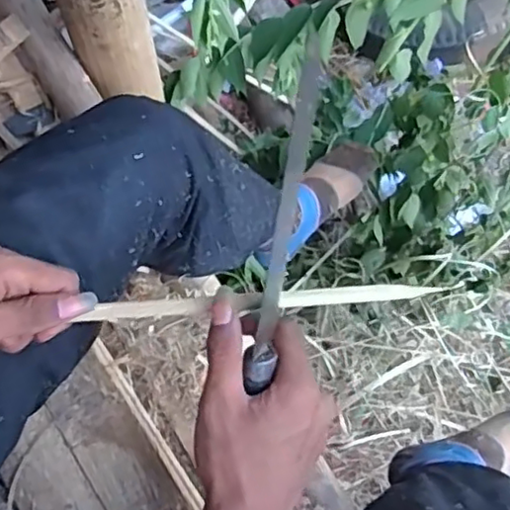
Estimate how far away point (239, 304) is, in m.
0.372
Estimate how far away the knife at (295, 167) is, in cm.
33.5
